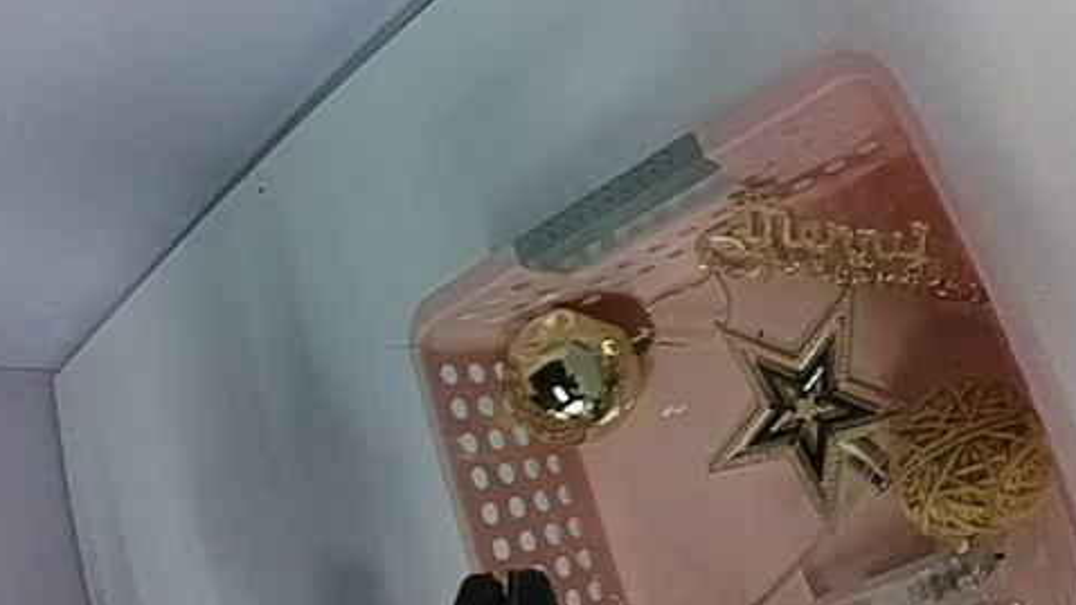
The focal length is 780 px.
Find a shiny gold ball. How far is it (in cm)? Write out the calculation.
Location: (577, 369)
Opposite edges: (509, 375), (642, 375)
Size in the image = 642 − 509 = 133 px
True size ≈ 5.4 cm
Distance from the camera = focal length × true size ÷ size in the image = 780 × 5.4 ÷ 133 = 31.7 cm
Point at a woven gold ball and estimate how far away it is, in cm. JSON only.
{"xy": [971, 464], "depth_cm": 20.1}
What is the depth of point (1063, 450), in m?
0.220
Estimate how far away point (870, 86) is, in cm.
21.1
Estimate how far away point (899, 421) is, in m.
0.256
